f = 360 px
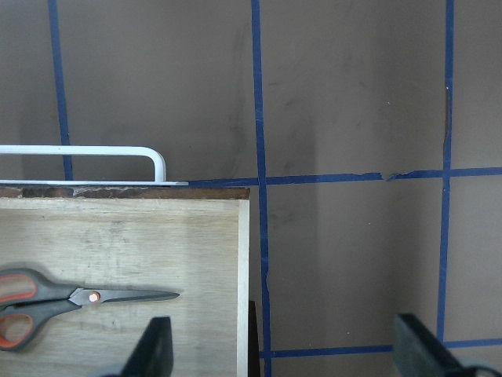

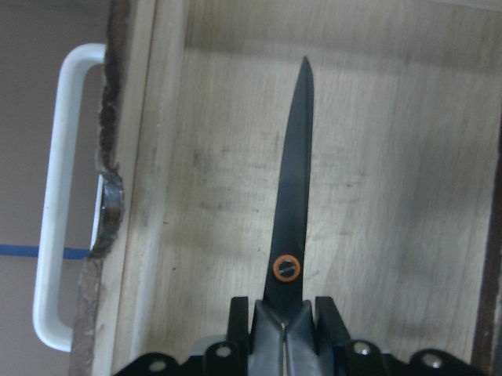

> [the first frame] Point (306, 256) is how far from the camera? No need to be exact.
Approximately 48 cm.
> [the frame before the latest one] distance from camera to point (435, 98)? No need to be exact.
It's 46 cm away.
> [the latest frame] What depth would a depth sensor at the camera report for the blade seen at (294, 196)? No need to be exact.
The blade seen at (294, 196) sits about 14 cm away.
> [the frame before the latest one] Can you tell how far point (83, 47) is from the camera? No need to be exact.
About 44 cm from the camera.
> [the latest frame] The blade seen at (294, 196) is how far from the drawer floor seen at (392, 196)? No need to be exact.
About 12 cm.
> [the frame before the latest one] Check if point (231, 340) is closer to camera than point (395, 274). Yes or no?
yes
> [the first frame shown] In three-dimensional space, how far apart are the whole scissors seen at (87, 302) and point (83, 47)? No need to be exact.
approx 30 cm
